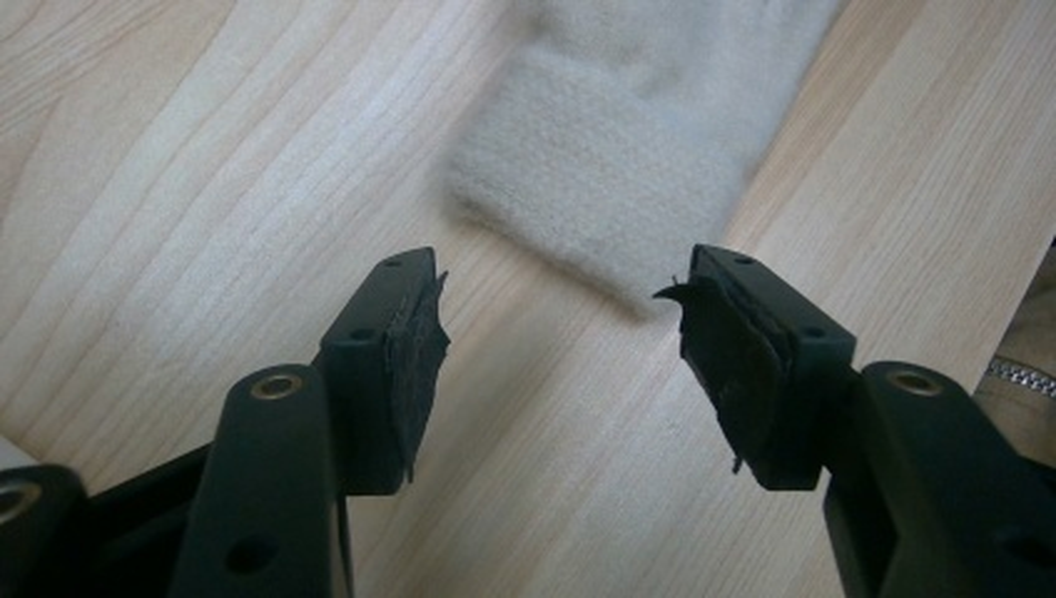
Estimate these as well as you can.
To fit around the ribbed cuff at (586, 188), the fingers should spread 70 millimeters.
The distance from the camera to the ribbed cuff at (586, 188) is 141 millimeters.
